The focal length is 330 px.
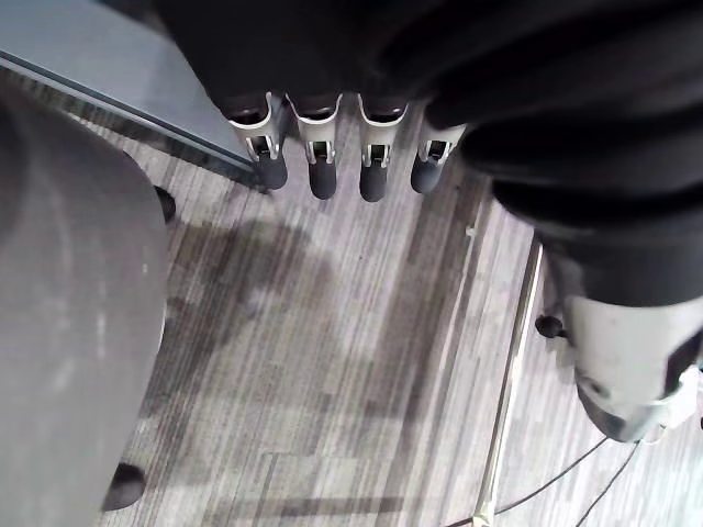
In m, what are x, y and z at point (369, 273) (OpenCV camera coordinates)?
(0.015, 0.000, 0.699)

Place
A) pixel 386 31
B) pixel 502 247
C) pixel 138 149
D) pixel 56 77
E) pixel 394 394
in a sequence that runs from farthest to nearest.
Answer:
pixel 502 247, pixel 394 394, pixel 138 149, pixel 56 77, pixel 386 31

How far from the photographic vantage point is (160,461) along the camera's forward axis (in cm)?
53.5

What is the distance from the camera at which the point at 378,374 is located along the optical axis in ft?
2.35

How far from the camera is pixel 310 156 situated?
0.482ft

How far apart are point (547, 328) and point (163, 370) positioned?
0.96 m

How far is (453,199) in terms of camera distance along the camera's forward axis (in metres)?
0.80

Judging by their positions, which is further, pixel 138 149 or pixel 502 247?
pixel 502 247

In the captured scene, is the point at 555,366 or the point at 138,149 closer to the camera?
the point at 138,149

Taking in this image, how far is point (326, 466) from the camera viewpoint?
0.67m

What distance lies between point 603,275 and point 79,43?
0.52 m

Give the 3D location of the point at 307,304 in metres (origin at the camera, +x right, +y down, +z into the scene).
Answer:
(-0.105, 0.058, 0.638)

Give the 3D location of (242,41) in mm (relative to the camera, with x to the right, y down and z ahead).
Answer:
(-24, -46, 67)

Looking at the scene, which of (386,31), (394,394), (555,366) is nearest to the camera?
(386,31)

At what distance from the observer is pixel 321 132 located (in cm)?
13.2

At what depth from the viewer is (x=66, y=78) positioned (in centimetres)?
35.3

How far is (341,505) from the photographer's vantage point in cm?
68.2

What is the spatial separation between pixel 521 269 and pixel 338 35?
3.127 feet

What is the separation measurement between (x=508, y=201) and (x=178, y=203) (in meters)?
0.57

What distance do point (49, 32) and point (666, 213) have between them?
54.2 cm

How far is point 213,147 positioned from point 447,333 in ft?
2.03

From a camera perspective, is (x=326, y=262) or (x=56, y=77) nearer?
(x=56, y=77)

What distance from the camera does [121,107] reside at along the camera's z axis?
0.38 meters
